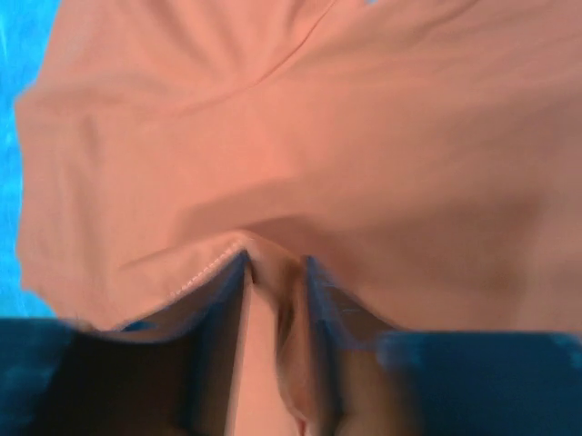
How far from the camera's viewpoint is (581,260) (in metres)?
0.153

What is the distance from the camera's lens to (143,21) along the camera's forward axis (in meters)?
0.191

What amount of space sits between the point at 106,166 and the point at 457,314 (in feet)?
0.690

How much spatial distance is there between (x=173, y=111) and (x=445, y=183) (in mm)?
146

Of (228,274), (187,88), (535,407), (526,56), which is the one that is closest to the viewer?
(535,407)

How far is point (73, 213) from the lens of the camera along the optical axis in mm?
225

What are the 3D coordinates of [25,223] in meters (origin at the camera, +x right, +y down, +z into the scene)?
(-0.179, 0.002, 0.237)

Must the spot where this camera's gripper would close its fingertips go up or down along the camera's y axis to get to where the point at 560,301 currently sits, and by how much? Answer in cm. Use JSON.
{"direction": "down", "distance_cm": 1.9}

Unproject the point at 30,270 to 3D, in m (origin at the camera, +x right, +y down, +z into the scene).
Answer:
(-0.179, 0.034, 0.243)

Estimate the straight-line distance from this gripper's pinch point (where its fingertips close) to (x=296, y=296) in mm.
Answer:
34

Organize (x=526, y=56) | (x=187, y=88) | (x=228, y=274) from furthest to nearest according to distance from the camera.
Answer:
(x=187, y=88)
(x=526, y=56)
(x=228, y=274)

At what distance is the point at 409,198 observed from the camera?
168 mm

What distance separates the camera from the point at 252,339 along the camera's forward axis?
0.185 meters

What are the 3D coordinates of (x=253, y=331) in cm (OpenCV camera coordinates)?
(-1.9, 5.8, 18.3)

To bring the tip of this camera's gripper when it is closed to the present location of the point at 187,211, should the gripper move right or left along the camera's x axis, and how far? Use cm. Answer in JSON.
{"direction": "left", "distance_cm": 5.2}

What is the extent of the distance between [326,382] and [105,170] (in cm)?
20.1

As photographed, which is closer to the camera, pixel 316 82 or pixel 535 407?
pixel 535 407

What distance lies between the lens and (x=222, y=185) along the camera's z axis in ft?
0.635

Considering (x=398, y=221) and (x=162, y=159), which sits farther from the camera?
(x=162, y=159)

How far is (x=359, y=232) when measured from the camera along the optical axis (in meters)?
0.177

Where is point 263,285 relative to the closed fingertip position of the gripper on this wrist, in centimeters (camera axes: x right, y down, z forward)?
(-0.7, 1.5, 2.6)

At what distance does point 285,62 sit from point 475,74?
8.7 cm

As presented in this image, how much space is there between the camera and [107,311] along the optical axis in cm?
22.9

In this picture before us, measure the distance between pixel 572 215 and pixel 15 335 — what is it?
189 millimetres

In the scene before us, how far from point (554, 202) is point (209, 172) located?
0.541 feet

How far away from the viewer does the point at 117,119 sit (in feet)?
0.673
